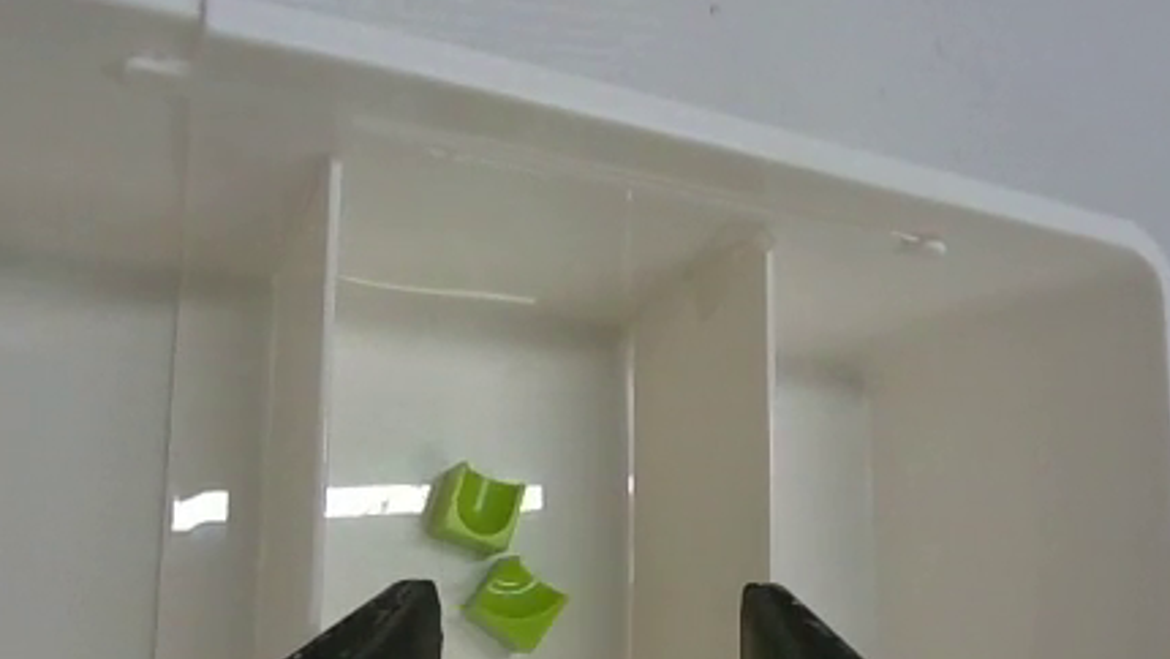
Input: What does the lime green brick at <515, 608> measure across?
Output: ~1.9cm
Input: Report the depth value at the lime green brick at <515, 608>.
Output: ~24.2cm
